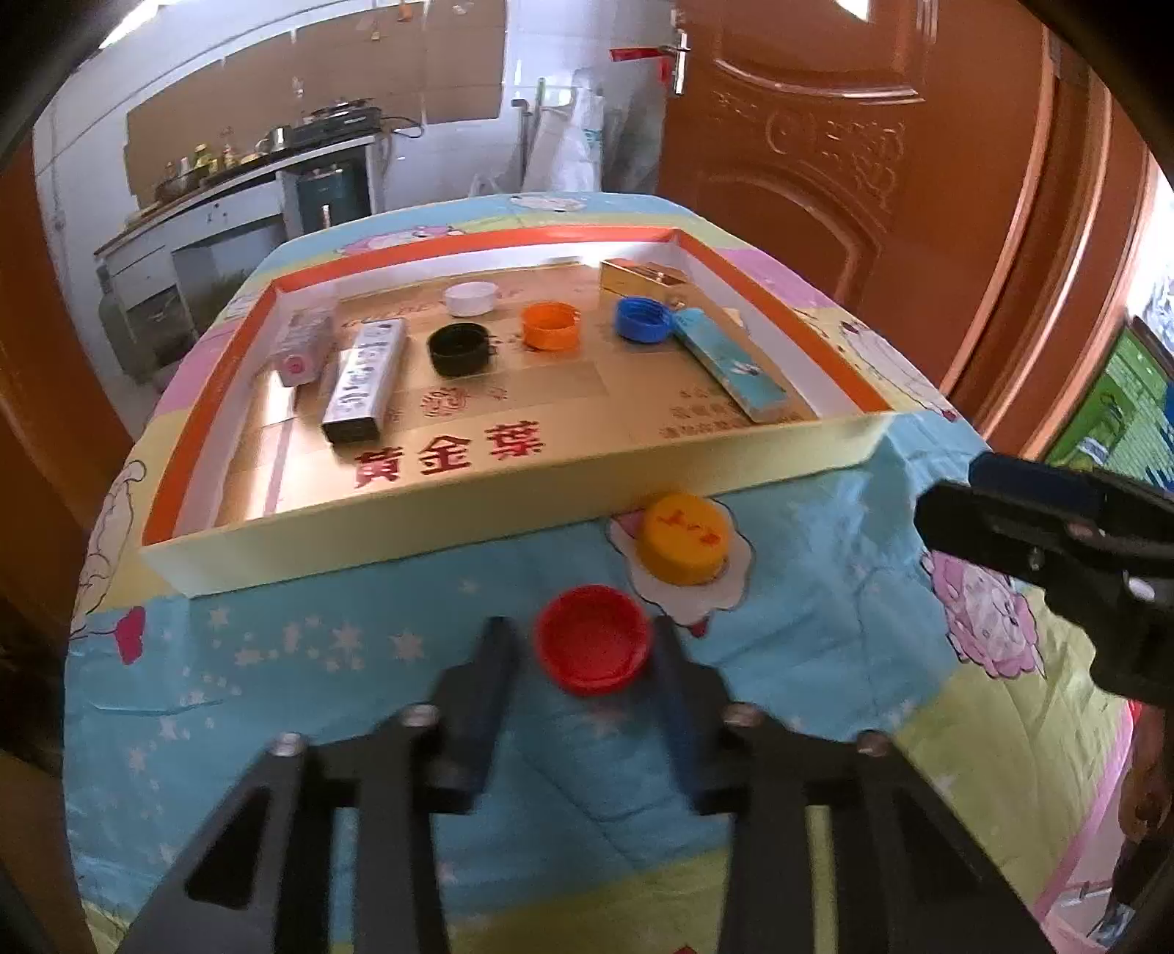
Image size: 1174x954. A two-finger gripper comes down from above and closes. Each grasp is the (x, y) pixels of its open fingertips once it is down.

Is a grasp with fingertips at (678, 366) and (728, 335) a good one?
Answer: Yes

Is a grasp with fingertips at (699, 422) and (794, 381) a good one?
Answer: No

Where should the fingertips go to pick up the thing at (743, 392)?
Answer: [[670, 365], [736, 337]]

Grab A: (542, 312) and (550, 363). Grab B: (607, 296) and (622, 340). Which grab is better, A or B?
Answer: A

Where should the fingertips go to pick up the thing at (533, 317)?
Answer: [[500, 335], [599, 336]]

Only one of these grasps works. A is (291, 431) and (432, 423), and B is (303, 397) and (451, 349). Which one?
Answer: A

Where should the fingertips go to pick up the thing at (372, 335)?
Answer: [[325, 396], [415, 386]]

